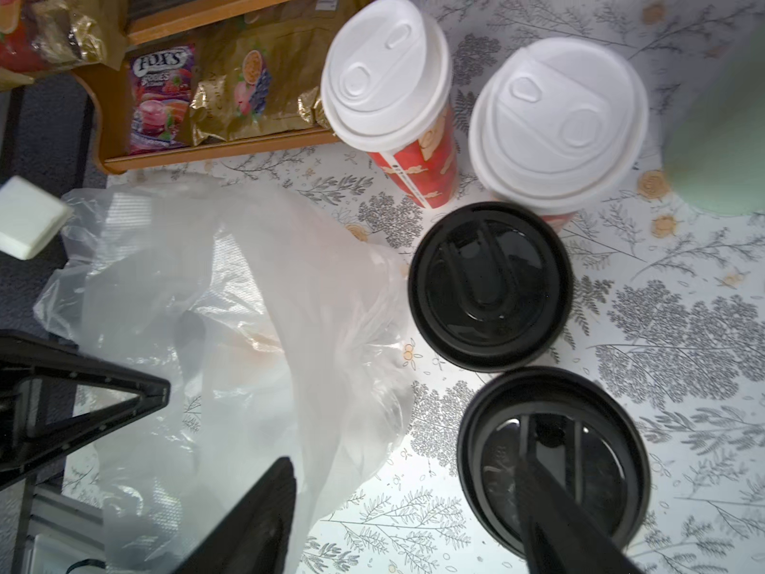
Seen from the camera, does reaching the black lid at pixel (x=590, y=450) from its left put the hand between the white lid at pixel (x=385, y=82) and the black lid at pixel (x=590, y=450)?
Yes.
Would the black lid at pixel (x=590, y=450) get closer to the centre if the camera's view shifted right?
Yes.
